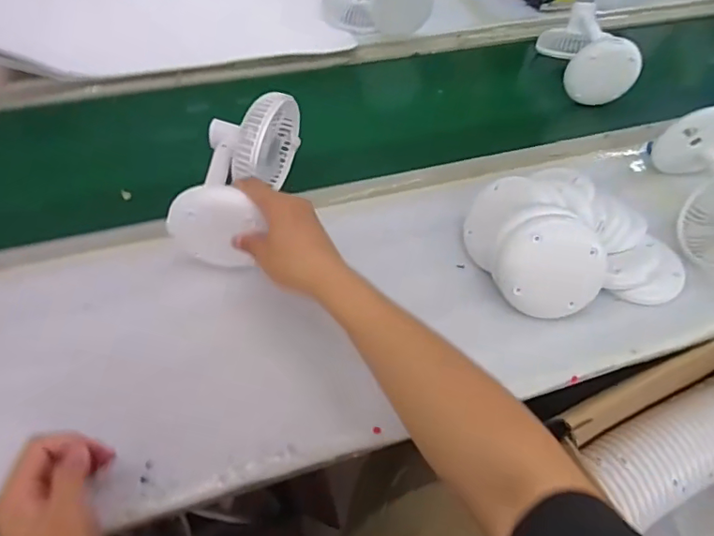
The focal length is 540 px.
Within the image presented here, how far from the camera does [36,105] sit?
0.795 metres

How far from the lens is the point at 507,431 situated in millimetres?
375

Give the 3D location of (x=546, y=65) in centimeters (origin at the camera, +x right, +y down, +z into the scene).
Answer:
(36.7, -39.2, 104.1)

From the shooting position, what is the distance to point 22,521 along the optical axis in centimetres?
36.8

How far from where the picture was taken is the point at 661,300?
0.608 metres

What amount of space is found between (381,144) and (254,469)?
0.564m

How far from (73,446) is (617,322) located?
539 millimetres

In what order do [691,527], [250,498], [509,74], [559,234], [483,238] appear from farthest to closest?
[509,74] > [250,498] > [691,527] > [483,238] > [559,234]

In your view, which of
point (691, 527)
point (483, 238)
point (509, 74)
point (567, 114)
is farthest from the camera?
point (509, 74)

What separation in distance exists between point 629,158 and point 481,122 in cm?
26.9

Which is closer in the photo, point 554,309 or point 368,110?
point 554,309

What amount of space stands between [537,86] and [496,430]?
0.839 m

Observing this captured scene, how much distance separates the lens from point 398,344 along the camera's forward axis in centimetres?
42.5

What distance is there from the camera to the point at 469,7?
102.8cm

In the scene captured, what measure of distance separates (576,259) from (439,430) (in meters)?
0.258

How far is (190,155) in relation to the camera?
80.3 centimetres

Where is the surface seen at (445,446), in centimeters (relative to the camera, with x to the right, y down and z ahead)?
(6.6, 13.3, 40.1)

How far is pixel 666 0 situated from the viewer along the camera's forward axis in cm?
115.9

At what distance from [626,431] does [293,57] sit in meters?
0.747

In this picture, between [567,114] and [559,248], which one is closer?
[559,248]

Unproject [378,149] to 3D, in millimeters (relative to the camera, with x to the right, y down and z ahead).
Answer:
(34, -190, 864)

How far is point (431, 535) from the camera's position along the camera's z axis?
564 millimetres
